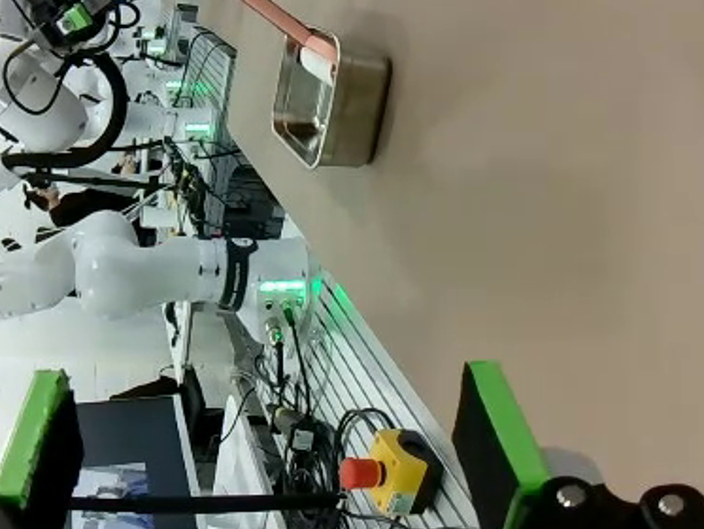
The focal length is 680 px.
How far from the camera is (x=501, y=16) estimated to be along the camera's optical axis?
17.78 inches

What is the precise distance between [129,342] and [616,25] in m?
3.452

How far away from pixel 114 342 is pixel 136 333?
145 mm

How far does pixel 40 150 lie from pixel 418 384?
589 millimetres

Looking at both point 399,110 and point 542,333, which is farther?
point 399,110

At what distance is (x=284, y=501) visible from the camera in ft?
2.868

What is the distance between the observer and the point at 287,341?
3.896 feet

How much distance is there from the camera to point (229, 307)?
45.43 inches

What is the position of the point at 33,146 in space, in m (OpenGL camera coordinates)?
(-0.413, 0.150, -0.816)

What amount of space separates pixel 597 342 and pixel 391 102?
328 millimetres

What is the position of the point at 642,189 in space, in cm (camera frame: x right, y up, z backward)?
(15.1, 3.6, -33.3)

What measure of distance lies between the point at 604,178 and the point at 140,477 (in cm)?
120.4

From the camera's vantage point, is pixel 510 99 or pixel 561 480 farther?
pixel 510 99

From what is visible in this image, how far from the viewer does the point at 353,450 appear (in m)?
0.985

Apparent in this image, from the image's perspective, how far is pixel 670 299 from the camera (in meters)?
0.314

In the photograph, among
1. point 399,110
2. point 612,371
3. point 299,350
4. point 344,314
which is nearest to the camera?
point 612,371

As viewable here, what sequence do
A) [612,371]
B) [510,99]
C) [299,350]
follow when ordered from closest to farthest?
[612,371] < [510,99] < [299,350]

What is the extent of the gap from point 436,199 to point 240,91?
715 mm

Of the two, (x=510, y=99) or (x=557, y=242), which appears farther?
(x=510, y=99)

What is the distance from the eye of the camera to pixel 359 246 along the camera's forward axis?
657 mm

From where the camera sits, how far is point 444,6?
0.522 metres

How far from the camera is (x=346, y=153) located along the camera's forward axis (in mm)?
618

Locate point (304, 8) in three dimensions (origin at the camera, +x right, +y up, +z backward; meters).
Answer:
(-0.058, 0.333, -0.852)
